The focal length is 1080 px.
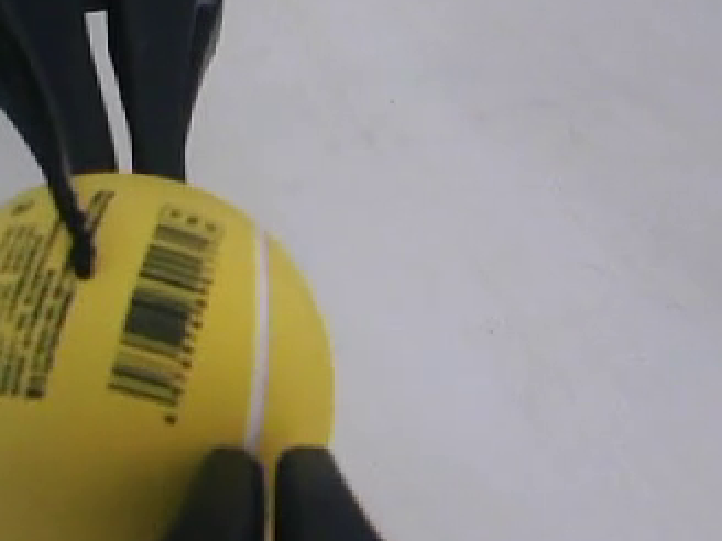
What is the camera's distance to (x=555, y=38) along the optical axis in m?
0.40

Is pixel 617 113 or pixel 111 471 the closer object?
pixel 111 471

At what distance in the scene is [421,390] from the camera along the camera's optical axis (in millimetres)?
289

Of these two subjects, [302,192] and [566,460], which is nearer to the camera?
[566,460]

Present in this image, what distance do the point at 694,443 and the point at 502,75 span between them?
166mm

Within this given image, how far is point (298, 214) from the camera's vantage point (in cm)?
34.5

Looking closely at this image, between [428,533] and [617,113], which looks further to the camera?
[617,113]

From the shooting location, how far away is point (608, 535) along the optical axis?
0.826 ft

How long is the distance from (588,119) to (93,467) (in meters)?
0.28

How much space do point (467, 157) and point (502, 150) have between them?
0.01 m

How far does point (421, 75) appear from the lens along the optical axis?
39.3 centimetres

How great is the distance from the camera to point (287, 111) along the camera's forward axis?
388 millimetres

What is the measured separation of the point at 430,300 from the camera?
312mm

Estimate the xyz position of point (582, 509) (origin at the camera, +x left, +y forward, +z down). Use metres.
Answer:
(-0.051, 0.258, 0.055)

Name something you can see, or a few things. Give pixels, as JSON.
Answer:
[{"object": "ball", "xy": [108, 390]}]

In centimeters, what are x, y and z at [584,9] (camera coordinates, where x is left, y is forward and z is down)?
(-8.3, 41.3, -9.8)

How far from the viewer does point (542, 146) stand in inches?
14.05

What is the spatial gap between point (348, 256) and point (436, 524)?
0.318 feet
